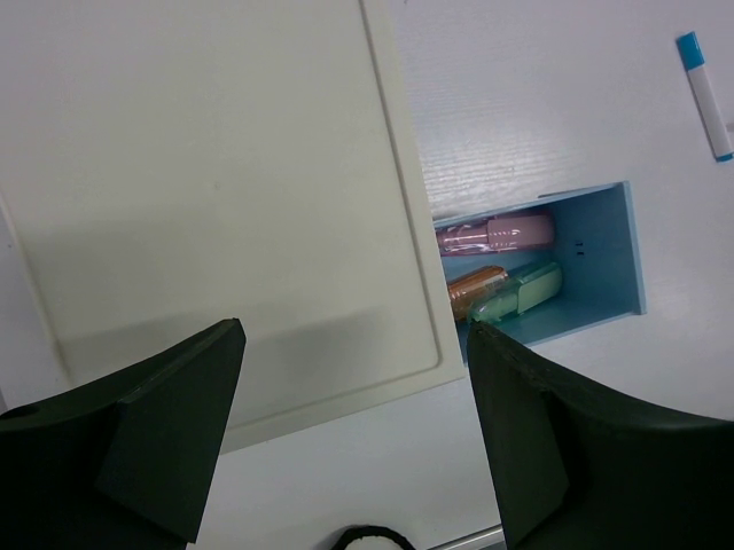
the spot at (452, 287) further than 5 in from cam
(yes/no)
yes

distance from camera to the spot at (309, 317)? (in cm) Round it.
approximately 20 cm

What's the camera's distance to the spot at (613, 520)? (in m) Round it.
approximately 0.06 m

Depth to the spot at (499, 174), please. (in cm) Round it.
approximately 38 cm

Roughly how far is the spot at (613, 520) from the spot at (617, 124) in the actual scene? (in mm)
approximately 418 mm

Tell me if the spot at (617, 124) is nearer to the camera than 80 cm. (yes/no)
yes

